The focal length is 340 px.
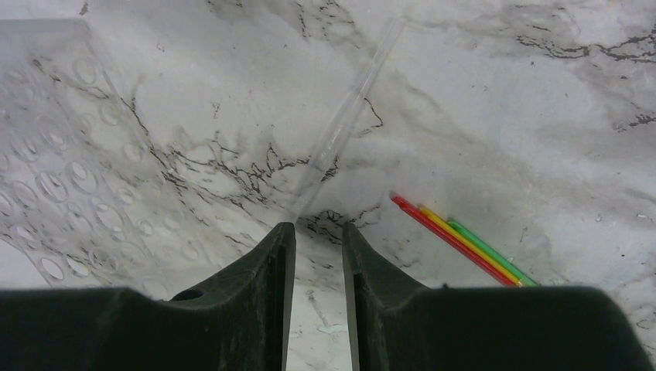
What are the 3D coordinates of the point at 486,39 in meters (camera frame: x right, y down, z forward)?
(0.050, -0.047, 0.106)

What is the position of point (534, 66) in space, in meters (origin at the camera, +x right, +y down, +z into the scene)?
(0.066, -0.039, 0.107)

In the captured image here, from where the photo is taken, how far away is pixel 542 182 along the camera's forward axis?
122 millimetres

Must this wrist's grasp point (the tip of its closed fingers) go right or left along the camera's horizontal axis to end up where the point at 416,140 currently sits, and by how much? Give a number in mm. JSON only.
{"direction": "right", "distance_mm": 38}

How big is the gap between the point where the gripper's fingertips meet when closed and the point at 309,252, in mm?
19

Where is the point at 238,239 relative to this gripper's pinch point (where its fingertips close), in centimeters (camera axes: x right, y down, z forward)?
(-4.1, 0.7, 2.0)

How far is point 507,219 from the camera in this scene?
0.432 feet

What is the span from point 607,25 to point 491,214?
70 mm

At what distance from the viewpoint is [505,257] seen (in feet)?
0.458

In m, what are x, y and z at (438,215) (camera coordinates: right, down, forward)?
(0.045, 0.011, 0.138)

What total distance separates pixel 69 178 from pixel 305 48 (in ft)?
0.494

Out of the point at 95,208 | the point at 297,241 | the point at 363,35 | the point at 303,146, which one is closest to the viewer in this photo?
the point at 363,35

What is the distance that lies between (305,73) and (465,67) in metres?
0.056

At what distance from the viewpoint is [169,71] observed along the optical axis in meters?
0.137

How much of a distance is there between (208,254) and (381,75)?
12.8cm

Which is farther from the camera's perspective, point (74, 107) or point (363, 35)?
point (74, 107)

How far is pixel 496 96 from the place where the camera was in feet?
0.371

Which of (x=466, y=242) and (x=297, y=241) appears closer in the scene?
(x=466, y=242)

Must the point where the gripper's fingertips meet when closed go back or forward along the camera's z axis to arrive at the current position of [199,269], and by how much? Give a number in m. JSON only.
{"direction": "forward", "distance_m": 0.036}

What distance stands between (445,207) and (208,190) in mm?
108

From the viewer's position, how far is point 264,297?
83mm

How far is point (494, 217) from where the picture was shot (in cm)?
13.3

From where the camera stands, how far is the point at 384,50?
115mm

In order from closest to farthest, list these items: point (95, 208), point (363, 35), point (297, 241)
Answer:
point (363, 35) → point (297, 241) → point (95, 208)

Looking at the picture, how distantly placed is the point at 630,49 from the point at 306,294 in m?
0.161

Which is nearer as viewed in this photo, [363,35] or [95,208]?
[363,35]

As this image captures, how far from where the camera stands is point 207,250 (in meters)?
0.178
